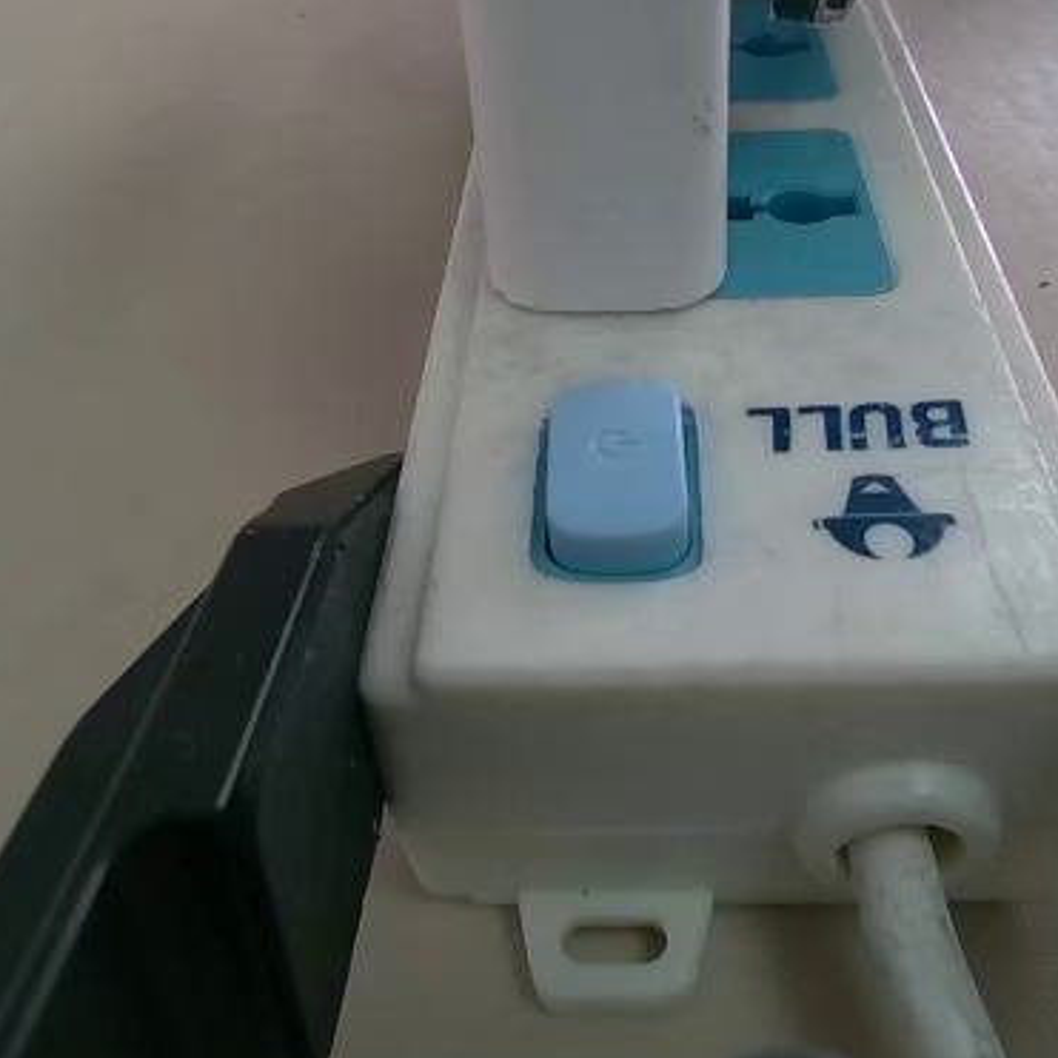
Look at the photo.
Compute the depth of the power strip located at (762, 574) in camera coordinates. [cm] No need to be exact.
roughly 8 cm
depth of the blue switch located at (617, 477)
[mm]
roughly 87 mm
